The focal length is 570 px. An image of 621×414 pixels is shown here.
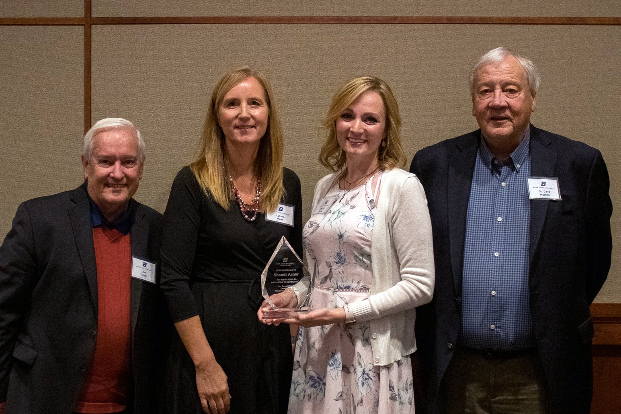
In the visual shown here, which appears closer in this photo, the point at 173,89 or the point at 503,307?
the point at 503,307

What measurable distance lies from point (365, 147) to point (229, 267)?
0.62m

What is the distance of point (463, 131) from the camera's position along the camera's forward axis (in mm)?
2658

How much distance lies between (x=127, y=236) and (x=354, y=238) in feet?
2.71

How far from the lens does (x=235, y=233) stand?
1.91m

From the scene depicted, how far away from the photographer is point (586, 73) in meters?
2.66

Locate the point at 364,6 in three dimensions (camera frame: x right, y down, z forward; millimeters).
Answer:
(246, -918, 2595)

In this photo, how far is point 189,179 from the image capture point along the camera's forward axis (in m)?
1.94

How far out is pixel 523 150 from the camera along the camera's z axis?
6.67 ft

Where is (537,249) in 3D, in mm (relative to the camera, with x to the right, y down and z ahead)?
(743, 140, 1902)

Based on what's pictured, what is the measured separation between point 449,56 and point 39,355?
6.85 feet

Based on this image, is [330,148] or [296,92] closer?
[330,148]

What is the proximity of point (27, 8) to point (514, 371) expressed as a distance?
8.37 ft

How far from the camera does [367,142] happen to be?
1.95 metres

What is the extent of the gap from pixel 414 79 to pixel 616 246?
121 cm

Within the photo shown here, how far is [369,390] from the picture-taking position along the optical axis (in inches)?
71.6

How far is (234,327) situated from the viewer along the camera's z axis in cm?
189

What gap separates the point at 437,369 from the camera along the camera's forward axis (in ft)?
6.40

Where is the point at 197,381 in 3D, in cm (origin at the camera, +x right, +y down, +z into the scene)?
(-37, 57, 184)

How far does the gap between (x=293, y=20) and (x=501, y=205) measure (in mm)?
1264
